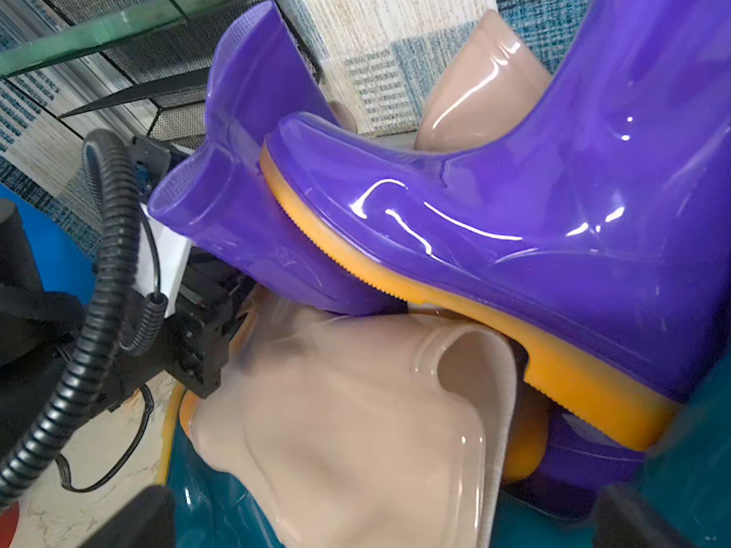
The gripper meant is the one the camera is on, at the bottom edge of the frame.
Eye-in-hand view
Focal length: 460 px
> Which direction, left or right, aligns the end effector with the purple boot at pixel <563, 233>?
Right, judging by the image.
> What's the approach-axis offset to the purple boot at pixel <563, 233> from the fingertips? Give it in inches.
Around 4.4 in to go.
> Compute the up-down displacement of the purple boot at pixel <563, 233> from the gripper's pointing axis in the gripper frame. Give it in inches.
You need 0.4 in up.
